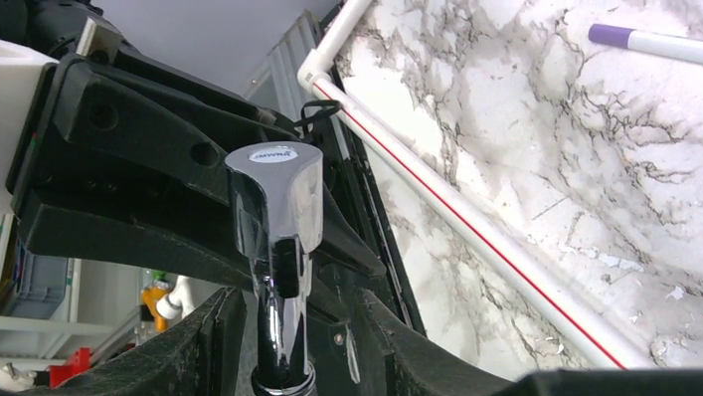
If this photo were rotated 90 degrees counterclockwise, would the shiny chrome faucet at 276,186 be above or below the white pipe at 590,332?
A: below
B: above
A
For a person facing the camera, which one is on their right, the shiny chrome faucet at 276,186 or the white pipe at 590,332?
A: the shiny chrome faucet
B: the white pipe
A
